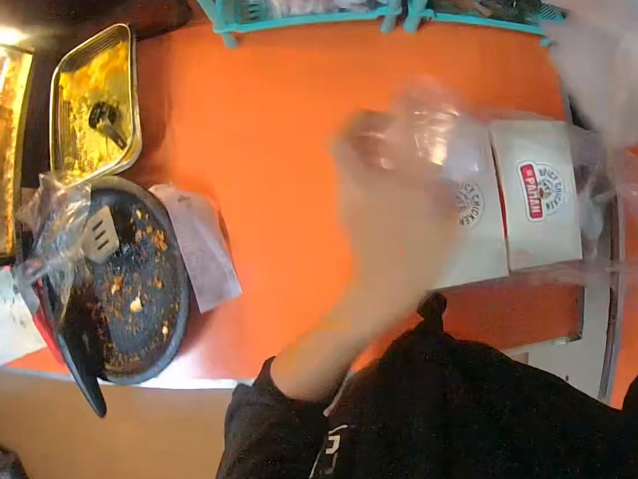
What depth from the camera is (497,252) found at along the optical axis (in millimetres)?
355

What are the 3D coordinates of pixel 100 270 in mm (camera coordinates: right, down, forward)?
(-399, 46, 542)

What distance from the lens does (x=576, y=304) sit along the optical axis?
491mm

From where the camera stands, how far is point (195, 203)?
1.721ft

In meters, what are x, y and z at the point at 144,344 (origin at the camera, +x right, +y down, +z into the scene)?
(-0.304, 0.169, 0.529)

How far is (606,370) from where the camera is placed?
0.449 metres

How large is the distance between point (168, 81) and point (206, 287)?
372 mm

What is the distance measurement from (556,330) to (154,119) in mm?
809

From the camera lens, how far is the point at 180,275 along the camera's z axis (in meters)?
0.510

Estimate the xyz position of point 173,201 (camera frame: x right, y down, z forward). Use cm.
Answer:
(-22.1, -6.0, 49.8)

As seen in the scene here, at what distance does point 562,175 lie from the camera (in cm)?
34.4

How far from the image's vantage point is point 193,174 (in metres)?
0.560

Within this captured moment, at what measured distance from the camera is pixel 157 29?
522 mm

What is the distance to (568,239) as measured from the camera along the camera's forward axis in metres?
0.346
